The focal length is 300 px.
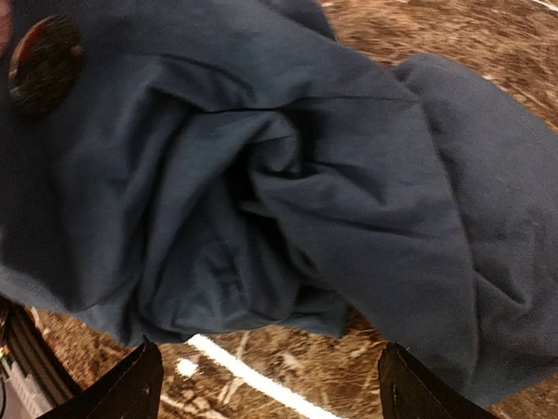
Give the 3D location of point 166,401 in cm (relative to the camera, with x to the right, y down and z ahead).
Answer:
(-8.9, 16.1, 20.7)

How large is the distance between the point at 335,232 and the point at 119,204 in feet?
0.332

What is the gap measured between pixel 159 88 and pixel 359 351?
0.608 ft

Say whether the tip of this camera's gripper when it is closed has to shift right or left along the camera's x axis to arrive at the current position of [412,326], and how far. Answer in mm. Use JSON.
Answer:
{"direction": "right", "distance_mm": 67}

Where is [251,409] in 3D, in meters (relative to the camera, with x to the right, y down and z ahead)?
(-0.014, 0.144, 0.183)

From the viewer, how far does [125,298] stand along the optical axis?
0.141 m

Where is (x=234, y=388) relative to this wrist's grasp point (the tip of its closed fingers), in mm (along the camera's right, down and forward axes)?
(-27, 79, 98)

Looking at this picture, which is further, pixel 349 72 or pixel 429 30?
pixel 429 30

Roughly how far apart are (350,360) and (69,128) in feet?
0.693

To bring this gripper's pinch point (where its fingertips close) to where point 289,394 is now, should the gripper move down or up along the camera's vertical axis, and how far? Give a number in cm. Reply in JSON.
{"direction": "down", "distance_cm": 7.4}

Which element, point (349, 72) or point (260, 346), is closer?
point (349, 72)

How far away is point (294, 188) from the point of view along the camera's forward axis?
0.132 metres

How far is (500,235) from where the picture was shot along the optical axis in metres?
0.148

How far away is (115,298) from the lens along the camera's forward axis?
0.453 feet

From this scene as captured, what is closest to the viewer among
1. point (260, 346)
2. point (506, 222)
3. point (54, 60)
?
point (54, 60)

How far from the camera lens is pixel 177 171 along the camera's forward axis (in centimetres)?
13.0

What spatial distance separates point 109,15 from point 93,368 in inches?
12.26

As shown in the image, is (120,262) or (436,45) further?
(436,45)

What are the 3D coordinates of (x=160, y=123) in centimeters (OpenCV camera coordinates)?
(-5.1, -4.0, 12.7)

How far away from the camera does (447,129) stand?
0.584 ft

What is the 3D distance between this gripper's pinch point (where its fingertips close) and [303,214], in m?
0.067

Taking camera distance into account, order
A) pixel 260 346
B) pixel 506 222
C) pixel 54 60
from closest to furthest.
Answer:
1. pixel 54 60
2. pixel 506 222
3. pixel 260 346

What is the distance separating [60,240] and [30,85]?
0.267ft

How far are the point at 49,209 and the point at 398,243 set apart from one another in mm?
172

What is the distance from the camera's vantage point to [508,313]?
12.1 cm

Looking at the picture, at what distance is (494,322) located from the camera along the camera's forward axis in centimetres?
12.4

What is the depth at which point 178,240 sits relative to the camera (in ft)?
0.489
